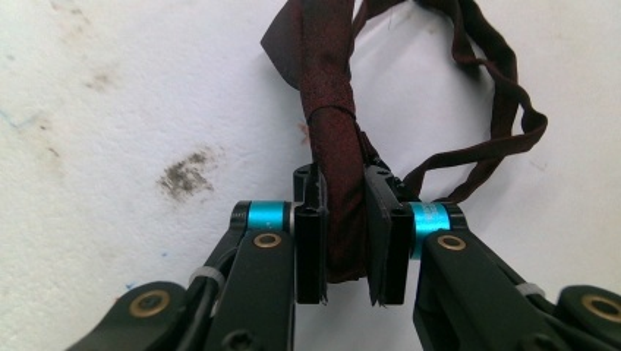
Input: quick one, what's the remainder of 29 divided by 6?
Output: The remainder is 5.
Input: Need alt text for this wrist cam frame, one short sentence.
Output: A black two-jaw gripper with bright blue bands around a dark maroon piece of fabric on a stained white surface.
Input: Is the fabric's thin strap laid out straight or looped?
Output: It's looped around on the right side.
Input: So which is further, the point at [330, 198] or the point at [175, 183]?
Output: the point at [175, 183]
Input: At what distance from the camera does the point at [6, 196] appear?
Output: 13.8 cm
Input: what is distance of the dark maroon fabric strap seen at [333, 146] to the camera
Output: 9.5 cm
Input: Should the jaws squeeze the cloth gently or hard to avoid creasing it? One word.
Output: Gently
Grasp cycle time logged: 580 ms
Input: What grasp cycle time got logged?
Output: 580 ms
